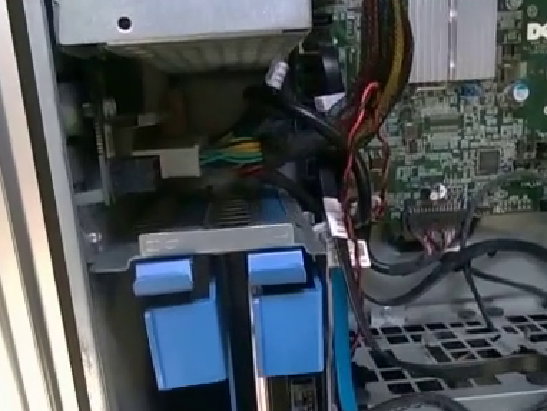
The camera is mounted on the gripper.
which of the surface at (194, 70) and the surface at (66, 63) does the camera see from farther away
A. the surface at (194, 70)
B. the surface at (66, 63)
A.

If you stretched a string from the surface at (480, 271) straight to the surface at (146, 307), how long would it be?
A. 229 mm
B. 331 mm
A.

In this picture, how far from the camera is the surface at (301, 159)?
A. 121 mm
B. 246 mm
B.

How far is the surface at (480, 271) from me, looking through this camera?
A. 881 mm
B. 329 mm
C. 538 mm
B.

camera to the surface at (135, 2) distance pls
A. 37 mm
B. 140 mm
C. 19 mm
D. 72 mm
B.

